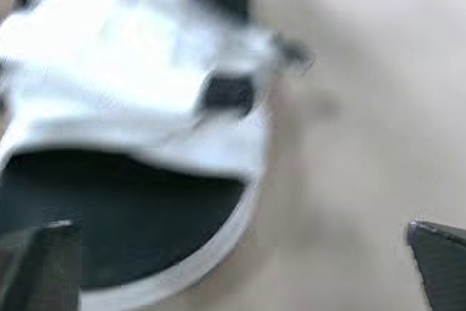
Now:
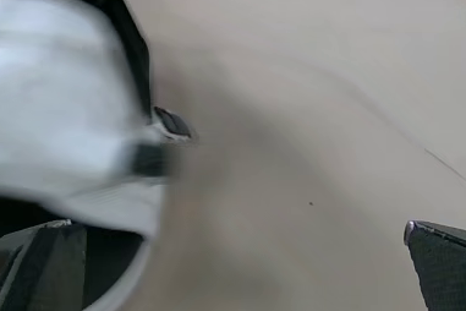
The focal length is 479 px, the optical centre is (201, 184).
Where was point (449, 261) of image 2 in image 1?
on the gripper
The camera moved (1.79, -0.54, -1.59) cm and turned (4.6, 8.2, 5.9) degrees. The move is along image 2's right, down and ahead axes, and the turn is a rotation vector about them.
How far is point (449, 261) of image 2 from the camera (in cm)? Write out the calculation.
Match in image 1: it moves with the camera, so can't triangulate
Estimated depth ≈ 8.6 cm
